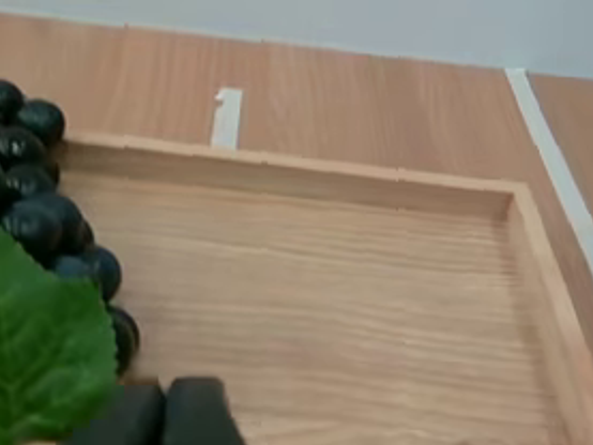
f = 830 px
1. How far is the point at column 508, row 172 away from the tray at column 326, row 287? In inches, please.
approx. 5.5 inches
2. I want to know how far the tray at column 326, row 287 is from the camera. In inches, please.
approx. 12.3 inches
3. Estimate how far the point at column 3, row 399 lies from the point at column 84, row 343 in the physical scene. In inches, please.
approx. 1.0 inches
4. Is the point at column 39, row 26 nearer the camera than the point at column 3, row 399, or is it the reverse?
the point at column 3, row 399
5. Need to know the nearer one: the point at column 26, row 405 or the point at column 508, row 172.
the point at column 26, row 405
